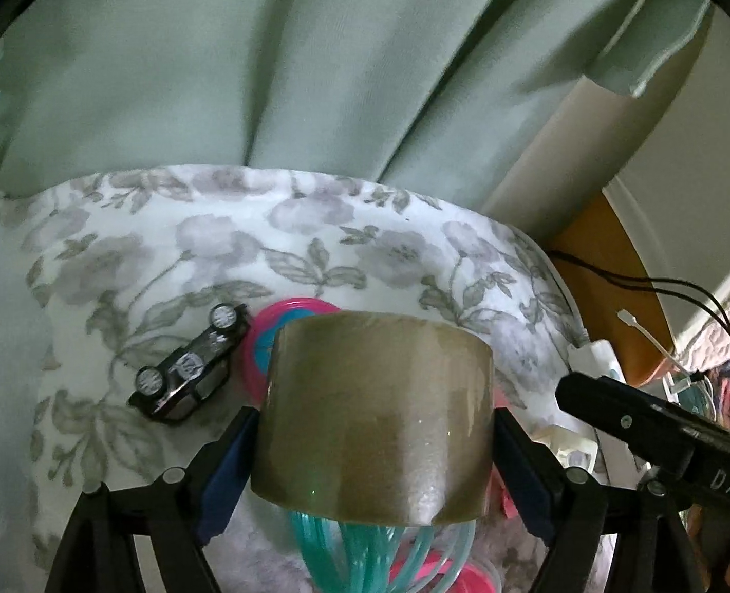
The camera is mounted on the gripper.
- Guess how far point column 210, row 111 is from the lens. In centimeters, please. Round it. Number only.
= 18
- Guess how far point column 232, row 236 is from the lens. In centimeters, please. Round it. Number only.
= 20
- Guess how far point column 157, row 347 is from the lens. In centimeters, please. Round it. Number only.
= 14
